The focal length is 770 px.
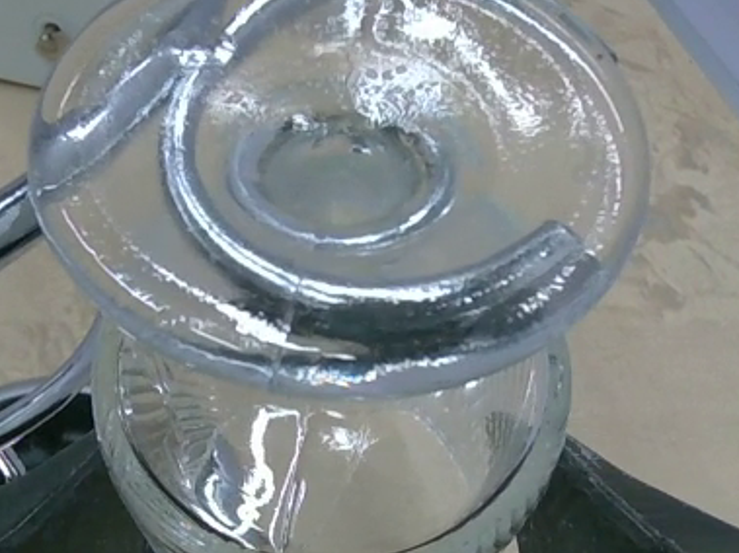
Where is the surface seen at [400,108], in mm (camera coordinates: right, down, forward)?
(3, -17, 82)

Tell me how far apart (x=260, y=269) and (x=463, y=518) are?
0.160ft

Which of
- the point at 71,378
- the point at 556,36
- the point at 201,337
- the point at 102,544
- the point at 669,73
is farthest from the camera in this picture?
the point at 669,73

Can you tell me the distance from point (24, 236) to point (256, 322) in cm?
2.4

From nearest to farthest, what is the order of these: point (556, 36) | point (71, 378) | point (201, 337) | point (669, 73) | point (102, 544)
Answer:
point (201, 337) → point (556, 36) → point (102, 544) → point (71, 378) → point (669, 73)

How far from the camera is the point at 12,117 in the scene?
0.397 m

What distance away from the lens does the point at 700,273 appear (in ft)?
1.243

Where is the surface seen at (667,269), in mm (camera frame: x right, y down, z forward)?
(145, -3, 379)

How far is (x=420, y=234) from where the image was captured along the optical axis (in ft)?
0.239

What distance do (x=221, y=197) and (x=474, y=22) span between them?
35 mm

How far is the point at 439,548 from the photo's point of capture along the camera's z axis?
0.315 feet

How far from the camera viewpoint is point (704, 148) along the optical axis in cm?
43.1

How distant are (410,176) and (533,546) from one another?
0.251 ft

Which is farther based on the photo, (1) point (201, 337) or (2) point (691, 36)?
(2) point (691, 36)

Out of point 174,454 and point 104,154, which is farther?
point 174,454

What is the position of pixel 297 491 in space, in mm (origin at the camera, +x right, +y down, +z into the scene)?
(-9, 26, 92)

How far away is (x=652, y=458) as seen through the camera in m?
0.318

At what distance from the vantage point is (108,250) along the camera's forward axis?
66mm

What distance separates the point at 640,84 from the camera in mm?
458

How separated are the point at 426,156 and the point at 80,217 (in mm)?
34

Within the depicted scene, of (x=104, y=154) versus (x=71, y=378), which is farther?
(x=71, y=378)

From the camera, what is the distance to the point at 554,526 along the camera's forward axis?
0.112 m
